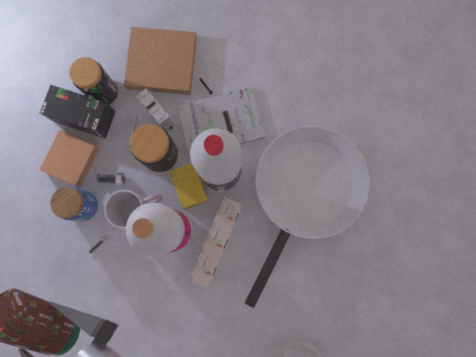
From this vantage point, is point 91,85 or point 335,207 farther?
point 335,207

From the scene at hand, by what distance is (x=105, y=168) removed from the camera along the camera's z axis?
99.3 centimetres

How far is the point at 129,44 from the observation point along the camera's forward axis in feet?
3.273

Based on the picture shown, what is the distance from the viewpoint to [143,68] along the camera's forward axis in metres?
0.990

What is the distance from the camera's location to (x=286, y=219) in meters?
0.971

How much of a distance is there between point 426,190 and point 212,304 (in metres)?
0.528

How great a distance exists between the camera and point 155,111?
92.3 cm

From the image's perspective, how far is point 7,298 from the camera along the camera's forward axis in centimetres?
63.9

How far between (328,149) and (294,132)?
0.298ft

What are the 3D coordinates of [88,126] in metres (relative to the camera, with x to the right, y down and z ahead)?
(-0.309, -0.109, 0.929)

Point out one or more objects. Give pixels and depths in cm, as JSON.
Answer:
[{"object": "bolt", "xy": [112, 178], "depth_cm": 96.7}]

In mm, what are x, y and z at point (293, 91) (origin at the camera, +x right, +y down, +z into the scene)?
(125, -198, 1015)

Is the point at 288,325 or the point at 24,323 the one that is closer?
the point at 24,323

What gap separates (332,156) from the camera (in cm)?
99.1

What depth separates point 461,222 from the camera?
3.203ft

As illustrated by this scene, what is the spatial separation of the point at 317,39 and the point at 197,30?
0.912 ft

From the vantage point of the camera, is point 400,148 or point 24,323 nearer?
point 24,323

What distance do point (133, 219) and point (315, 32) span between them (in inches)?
24.29
